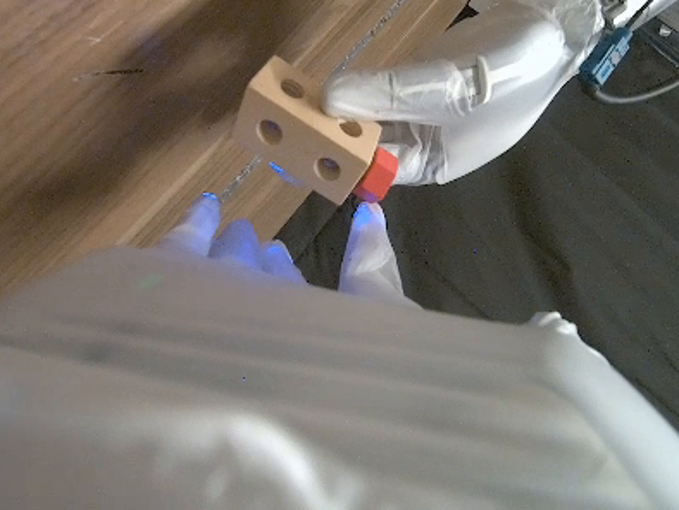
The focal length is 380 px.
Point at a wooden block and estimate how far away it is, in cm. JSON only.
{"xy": [281, 107], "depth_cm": 17.2}
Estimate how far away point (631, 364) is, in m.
0.670
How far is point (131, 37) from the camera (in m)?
0.194
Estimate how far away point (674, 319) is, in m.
0.704
